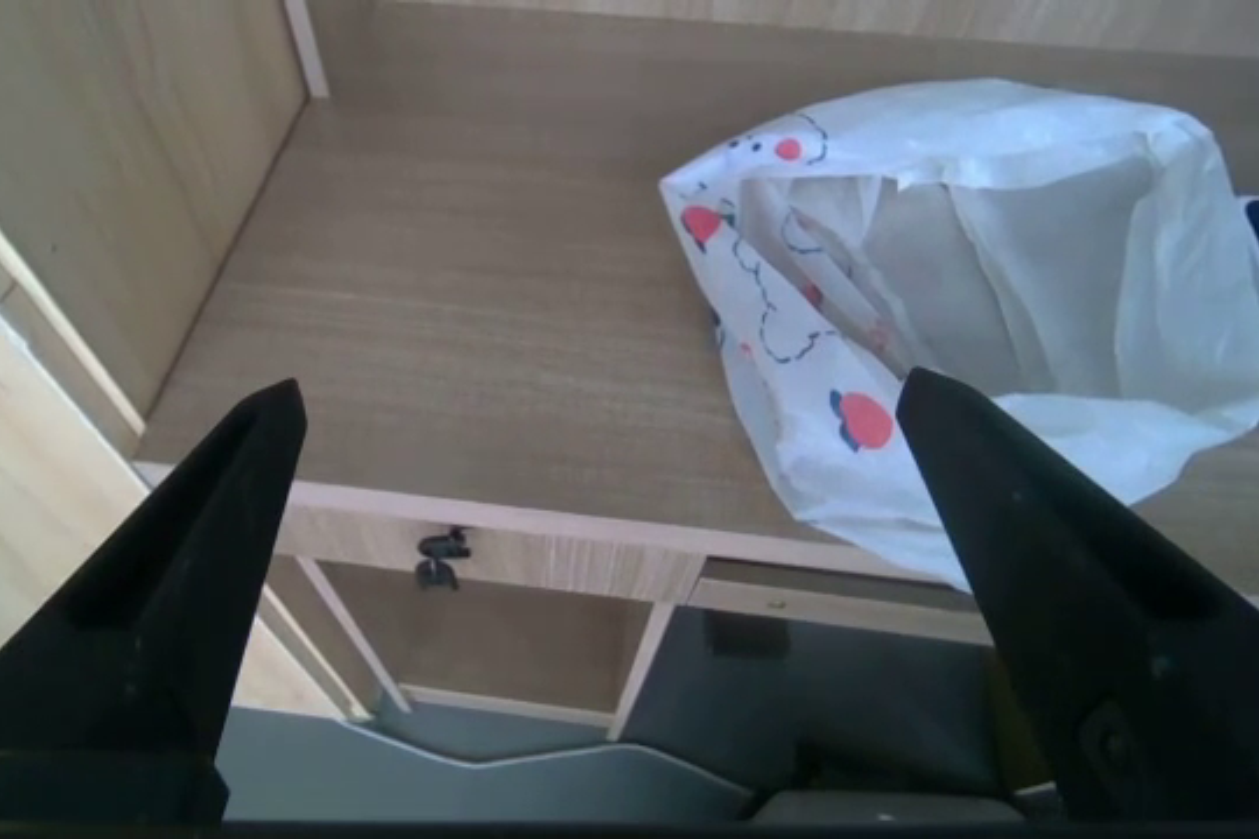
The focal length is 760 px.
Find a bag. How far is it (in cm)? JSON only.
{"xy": [980, 231], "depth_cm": 48.8}
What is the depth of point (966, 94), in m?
0.43
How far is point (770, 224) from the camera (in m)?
0.47
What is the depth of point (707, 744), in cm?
100.4
